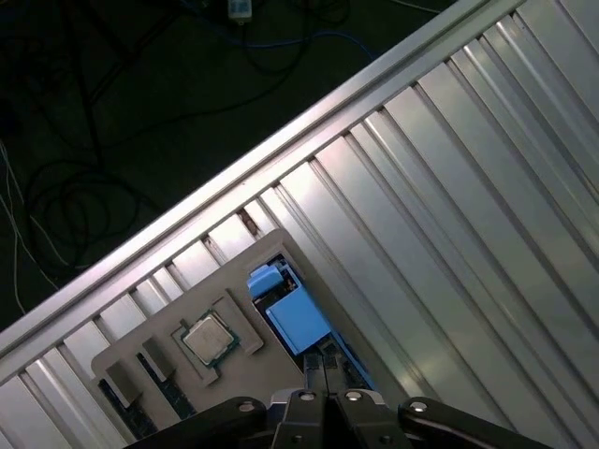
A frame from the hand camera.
What's the spatial distance between the spot at <343, 216> and the spot at <160, 85>? Use inches.
Answer: 40.5
Is the spot at <582, 291> in front of the spot at <199, 154>, as seen from the camera? Answer yes or no.
Answer: yes
need distance the spot at <338, 282> to the spot at <582, 291>
Use inches.
Answer: 9.1
Does the spot at <177, 144> appear closer to the camera than the spot at <343, 216> in this picture? Answer yes or no.
Answer: no
By how much does the camera's distance to the spot at <160, 85> exceed its distance to the spot at <338, 282>? Use inches.
Answer: 31.7
How far from the camera would you say the spot at <96, 77> is? Use inches.
Answer: 44.6
How far is the spot at <177, 144> from the spot at <199, 154>? Use inches.
Answer: 3.0
